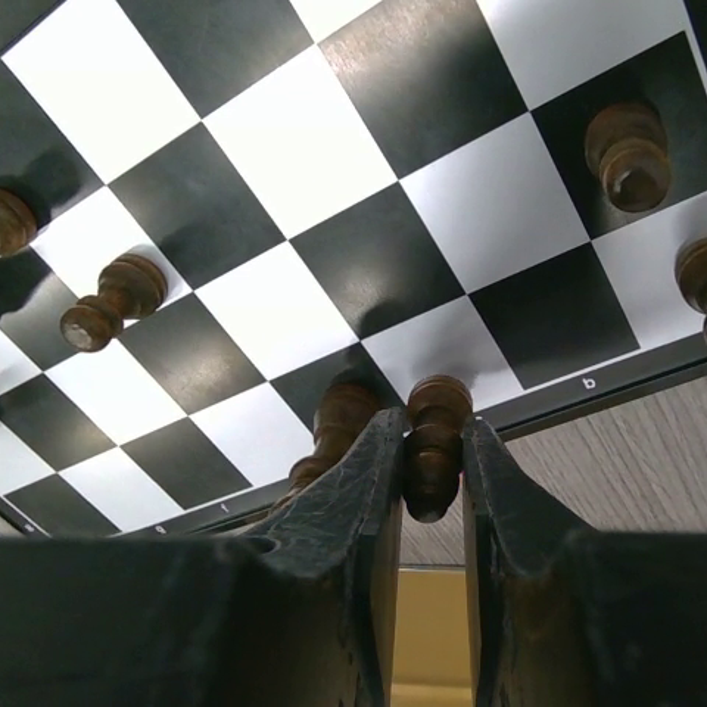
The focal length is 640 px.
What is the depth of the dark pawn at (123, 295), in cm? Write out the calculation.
Real size ≈ 2.8 cm
Edge pixels: (73, 346), (153, 265)
Apparent size = √((153 − 73)² + (346 − 265)²) = 114 px
Depth = focal length × real size / apparent size = 640 × 2.8 / 114 = 15.7 cm
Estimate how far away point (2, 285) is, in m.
0.17
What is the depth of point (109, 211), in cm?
15.4
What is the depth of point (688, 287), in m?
0.14
